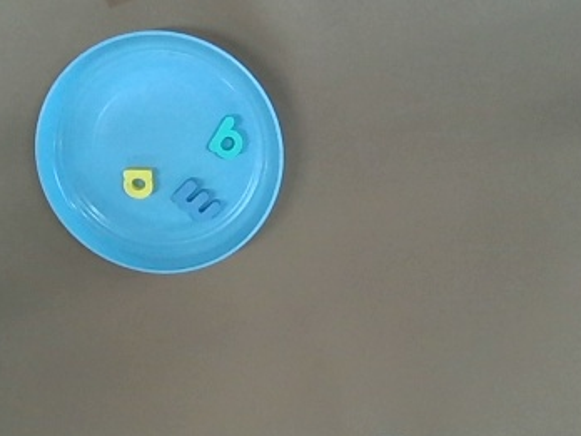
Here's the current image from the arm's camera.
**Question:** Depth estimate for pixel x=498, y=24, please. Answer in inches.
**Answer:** Close to 20.2 inches.

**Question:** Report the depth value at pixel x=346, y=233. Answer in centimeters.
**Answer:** Approximately 56.3 centimeters.

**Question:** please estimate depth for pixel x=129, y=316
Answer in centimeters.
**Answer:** 57.7 centimeters or so.

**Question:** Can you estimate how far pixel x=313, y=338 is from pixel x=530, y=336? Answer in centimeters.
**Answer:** Around 19.6 centimeters, point to point.

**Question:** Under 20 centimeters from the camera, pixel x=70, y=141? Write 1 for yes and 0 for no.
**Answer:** 0

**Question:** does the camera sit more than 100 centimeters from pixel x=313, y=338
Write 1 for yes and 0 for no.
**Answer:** 0

